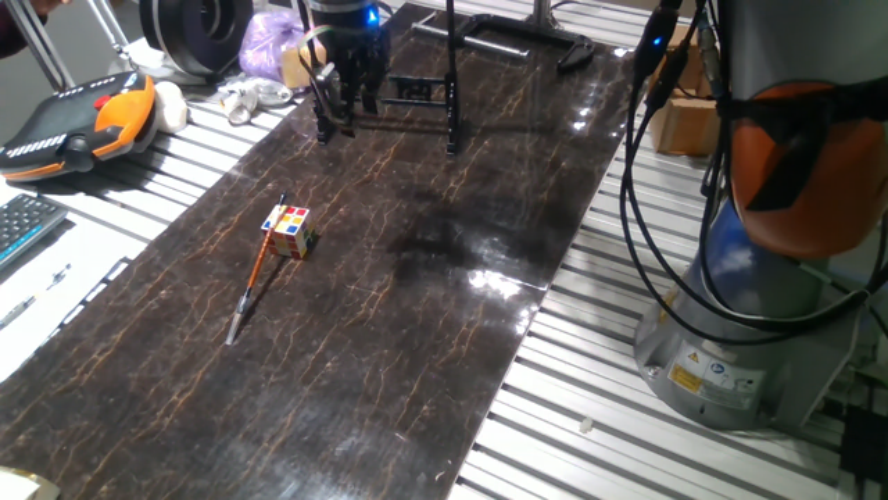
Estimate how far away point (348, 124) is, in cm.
79.3
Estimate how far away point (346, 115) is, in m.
0.779
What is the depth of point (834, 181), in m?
0.460
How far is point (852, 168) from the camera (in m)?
0.454
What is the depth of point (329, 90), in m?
0.730
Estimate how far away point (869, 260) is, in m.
0.490
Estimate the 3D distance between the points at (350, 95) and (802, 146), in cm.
49.1
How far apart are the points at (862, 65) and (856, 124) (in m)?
0.039
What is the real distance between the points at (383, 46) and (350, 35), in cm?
10.2
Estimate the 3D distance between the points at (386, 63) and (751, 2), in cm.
47.2
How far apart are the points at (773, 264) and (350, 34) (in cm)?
48.6
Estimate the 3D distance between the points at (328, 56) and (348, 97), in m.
0.057
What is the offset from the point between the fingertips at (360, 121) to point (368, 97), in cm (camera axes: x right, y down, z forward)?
1.0, -3.3, 1.1
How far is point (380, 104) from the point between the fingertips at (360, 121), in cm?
3.7
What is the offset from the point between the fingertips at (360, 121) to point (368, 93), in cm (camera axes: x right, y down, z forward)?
1.0, -3.8, 0.6
